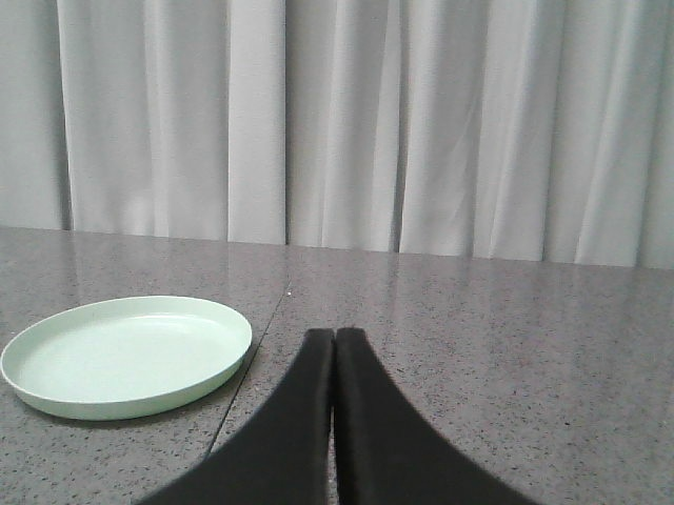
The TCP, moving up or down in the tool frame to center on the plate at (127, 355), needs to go 7 inches down.
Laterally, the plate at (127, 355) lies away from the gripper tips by 7 inches to the left.
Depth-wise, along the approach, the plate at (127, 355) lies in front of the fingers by 11 inches.
